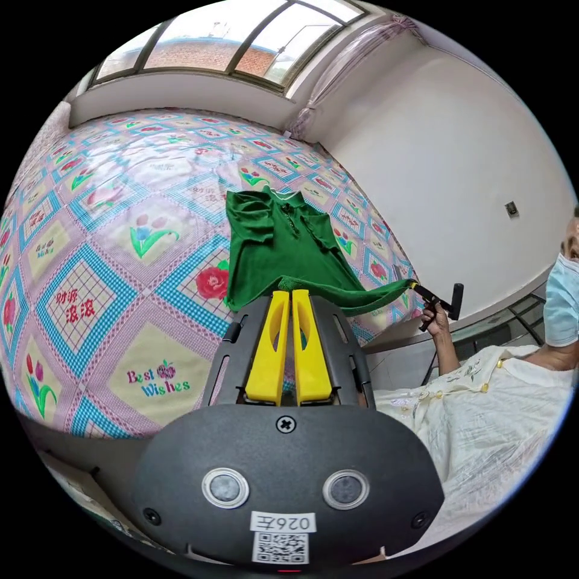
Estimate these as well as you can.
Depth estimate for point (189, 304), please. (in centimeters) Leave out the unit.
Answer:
41.9
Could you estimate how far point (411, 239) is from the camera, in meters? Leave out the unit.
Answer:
1.414
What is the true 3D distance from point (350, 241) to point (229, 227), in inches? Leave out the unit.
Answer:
30.5
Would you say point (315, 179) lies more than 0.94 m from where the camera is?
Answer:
Yes.
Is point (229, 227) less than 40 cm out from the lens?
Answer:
No.
